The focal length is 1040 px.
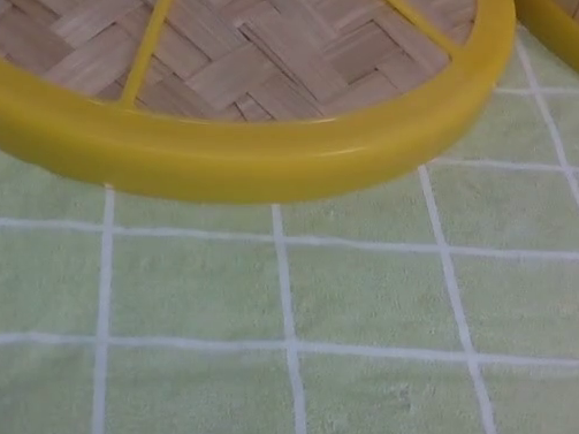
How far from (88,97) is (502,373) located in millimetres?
136

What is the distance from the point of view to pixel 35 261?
26.8cm

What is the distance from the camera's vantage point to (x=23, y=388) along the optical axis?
23.8cm

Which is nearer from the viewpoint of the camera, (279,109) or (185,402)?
(185,402)

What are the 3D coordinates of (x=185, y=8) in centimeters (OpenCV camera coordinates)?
(-3.2, -6.4, 31.8)

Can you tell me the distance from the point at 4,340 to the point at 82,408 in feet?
0.09

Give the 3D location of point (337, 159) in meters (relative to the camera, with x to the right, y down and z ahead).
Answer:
(0.014, -0.016, 0.301)

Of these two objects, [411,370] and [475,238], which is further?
[475,238]

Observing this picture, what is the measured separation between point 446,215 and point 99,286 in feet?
0.35

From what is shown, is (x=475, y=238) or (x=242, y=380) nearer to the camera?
(x=242, y=380)

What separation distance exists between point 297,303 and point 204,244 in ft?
0.10

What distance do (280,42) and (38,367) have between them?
0.430ft

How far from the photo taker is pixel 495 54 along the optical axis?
0.35m

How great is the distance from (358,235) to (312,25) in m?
0.07

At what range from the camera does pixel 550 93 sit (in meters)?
0.37

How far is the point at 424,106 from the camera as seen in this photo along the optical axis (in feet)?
1.05

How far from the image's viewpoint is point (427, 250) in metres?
0.30

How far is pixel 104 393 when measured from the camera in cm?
24.1

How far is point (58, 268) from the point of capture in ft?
0.88

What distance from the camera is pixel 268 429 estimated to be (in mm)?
243

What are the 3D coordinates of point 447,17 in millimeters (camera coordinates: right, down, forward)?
(52, -66, 354)
